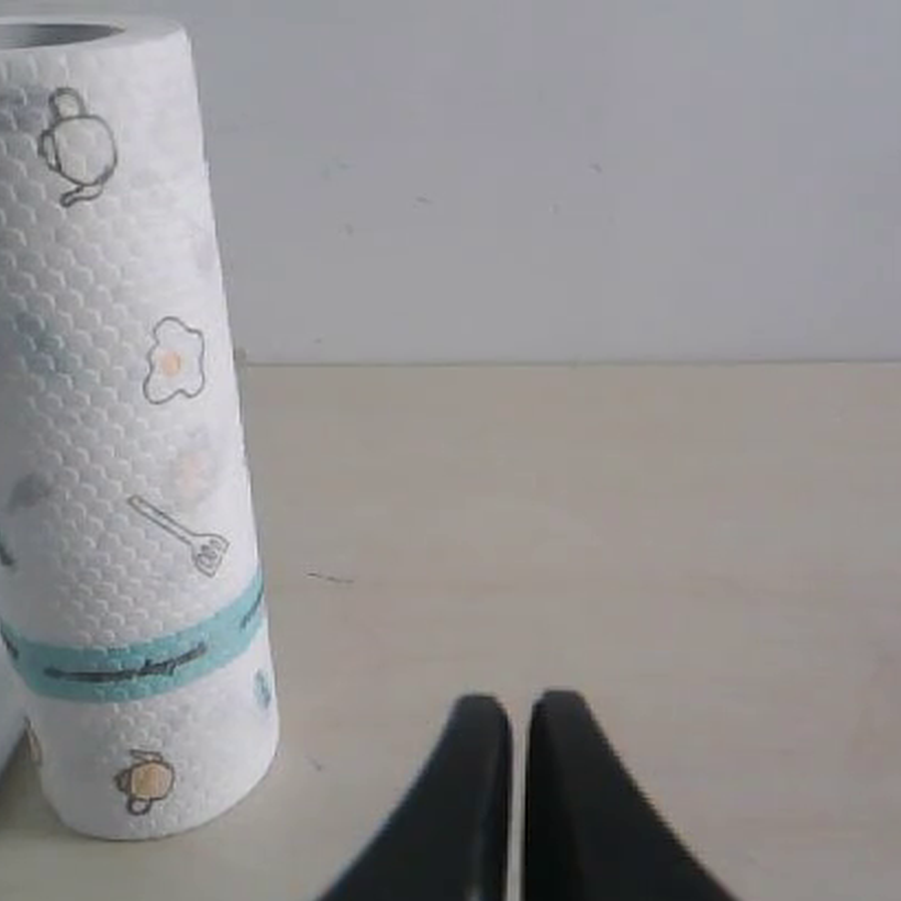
Operator: the move, not forward, that aims the claw at the paper towel roll @ (36, 148)? Answer in cm.
Robot: left 11.5 cm; up 5.5 cm
Operator: In the approach direction, what's the distance between the fingertips and the paper towel roll @ (36, 148)? Answer in cm.
Robot: around 17.1 cm
